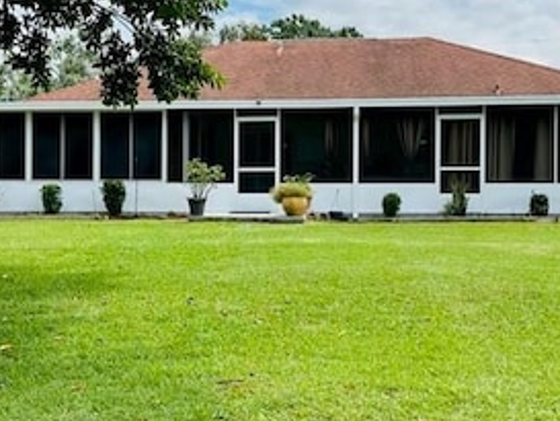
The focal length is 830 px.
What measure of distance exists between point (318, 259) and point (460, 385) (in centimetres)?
558

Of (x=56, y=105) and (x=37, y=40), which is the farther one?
(x=56, y=105)

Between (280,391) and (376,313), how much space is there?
8.17 ft

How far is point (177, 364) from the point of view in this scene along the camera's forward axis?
214 inches

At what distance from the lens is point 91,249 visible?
11995mm

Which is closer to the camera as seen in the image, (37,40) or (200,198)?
(37,40)

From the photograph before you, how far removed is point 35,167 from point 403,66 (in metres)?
10.0

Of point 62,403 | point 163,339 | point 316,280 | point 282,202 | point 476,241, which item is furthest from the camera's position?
point 282,202

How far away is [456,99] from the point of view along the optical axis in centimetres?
1957

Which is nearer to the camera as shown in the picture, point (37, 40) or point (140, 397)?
point (140, 397)

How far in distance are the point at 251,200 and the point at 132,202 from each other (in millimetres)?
2999

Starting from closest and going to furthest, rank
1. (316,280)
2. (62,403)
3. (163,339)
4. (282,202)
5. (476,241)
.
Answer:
(62,403)
(163,339)
(316,280)
(476,241)
(282,202)

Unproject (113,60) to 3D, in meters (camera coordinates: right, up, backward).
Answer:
(-1.98, 1.78, -9.77)

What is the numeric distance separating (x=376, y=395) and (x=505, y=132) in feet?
53.5

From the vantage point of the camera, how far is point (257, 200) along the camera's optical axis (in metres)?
20.7

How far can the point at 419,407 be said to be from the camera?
4.49 metres

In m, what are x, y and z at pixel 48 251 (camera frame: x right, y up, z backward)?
(-3.36, -0.59, -11.86)

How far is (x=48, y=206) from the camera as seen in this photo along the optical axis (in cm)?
2076

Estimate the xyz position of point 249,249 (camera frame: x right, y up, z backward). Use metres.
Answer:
(-0.44, -0.55, -11.71)

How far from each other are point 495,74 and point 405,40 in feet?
11.8

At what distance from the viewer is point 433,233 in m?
15.4

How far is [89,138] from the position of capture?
21.0 meters

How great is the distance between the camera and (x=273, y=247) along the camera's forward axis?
12023mm
